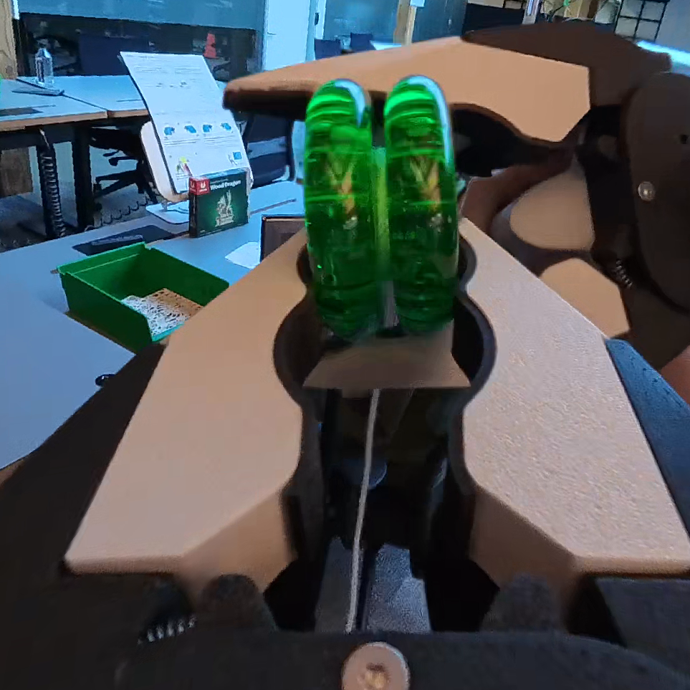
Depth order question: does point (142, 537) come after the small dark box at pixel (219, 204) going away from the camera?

No.

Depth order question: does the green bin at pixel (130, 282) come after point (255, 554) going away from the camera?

Yes.

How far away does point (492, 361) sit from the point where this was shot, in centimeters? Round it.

9 cm.

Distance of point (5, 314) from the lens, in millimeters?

1114 mm.

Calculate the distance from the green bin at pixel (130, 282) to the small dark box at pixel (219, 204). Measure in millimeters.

428 mm.

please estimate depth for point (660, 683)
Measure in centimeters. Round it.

5 cm.

